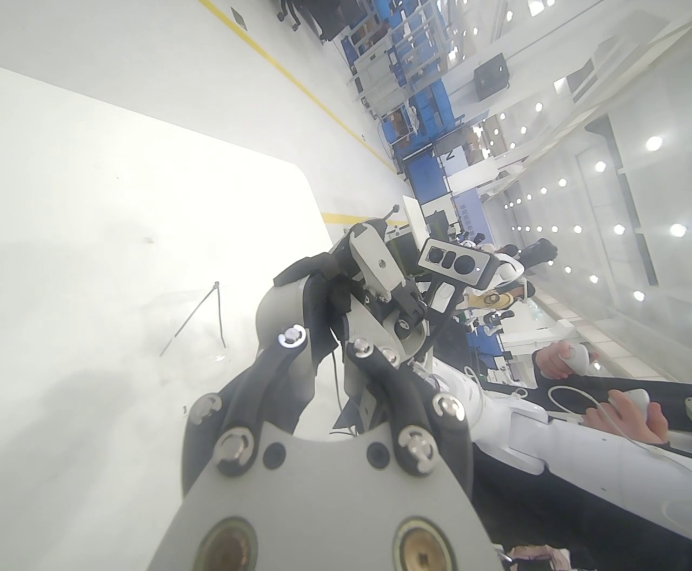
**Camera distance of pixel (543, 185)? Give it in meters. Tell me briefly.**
Looks like 6.62 m.

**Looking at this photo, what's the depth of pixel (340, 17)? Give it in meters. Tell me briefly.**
3.40 m.

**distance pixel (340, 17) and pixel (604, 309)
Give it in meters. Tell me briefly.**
It's about 8.50 m.

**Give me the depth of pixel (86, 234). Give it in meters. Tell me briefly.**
0.25 m, roughly.

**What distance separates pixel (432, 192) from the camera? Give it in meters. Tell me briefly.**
Close to 6.02 m.

